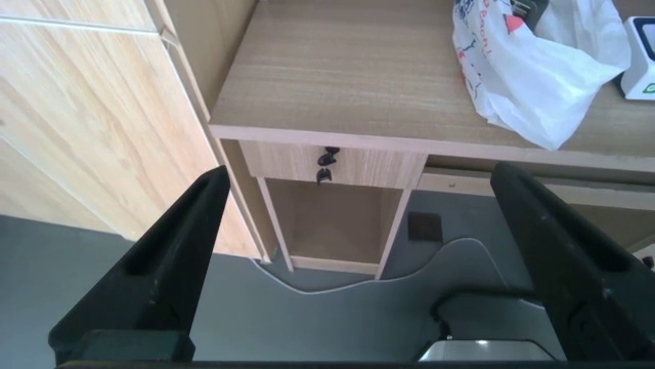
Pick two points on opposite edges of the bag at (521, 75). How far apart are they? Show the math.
Real size ~ 17.6 cm
Opposite edges: (464, 75), (617, 75)
Size in pixels = 617 - 464 = 153 px
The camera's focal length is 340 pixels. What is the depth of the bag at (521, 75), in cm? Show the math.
Distance from the camera = focal length * real size / size in pixels = 340 * 17.6 / 153 = 39.1 cm
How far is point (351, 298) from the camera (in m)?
1.021
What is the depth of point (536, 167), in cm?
52.1
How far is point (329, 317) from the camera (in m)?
0.993
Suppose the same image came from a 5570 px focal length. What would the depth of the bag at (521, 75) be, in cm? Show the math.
Distance from the camera = focal length * real size / size in pixels = 5570 * 17.6 / 153 = 640.7 cm
